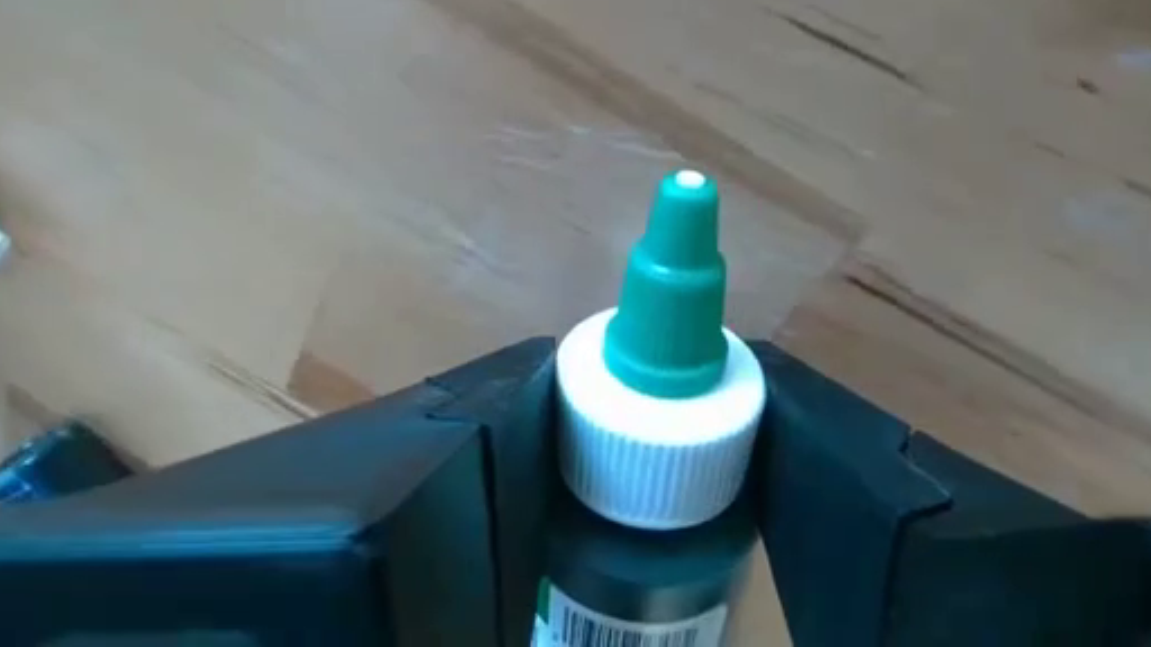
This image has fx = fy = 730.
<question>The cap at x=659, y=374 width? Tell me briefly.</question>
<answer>0.9 inches or so.</answer>
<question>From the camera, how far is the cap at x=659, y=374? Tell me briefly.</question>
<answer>Maybe 3.4 inches.</answer>
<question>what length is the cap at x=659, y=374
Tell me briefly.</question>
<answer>Roughly 1.5 inches.</answer>
